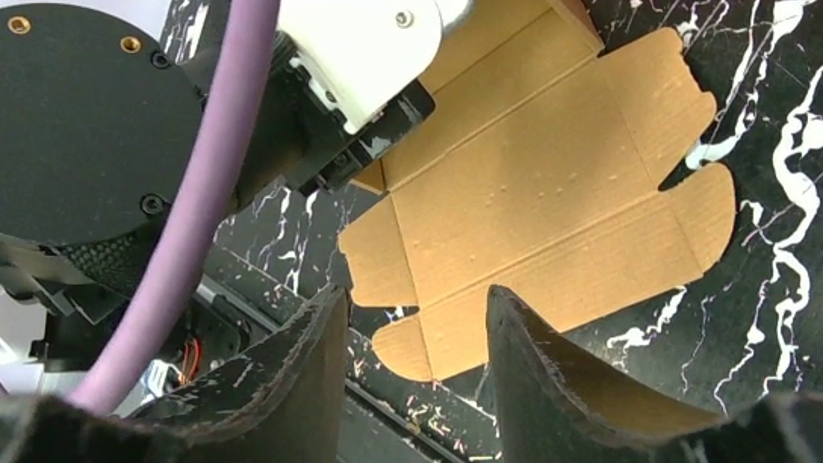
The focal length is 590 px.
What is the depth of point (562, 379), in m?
0.088
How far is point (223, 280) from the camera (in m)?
0.558
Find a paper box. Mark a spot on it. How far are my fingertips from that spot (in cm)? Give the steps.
Where the fingertips would meet: at (419, 304), depth ≈ 14.9 cm
Paper box: at (522, 189), depth ≈ 36.3 cm
Forward = object depth − fingertip depth = 36.3 − 14.9 = 21.4 cm
Right of the fingertips ≈ 6.0 cm
Down from the fingertips ≈ -4.2 cm
Straight-line distance = √(forward² + right² + down²) = √(21.4² + 6.0² + (-4.2)²) = 22.6 cm
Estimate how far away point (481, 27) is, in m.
0.376
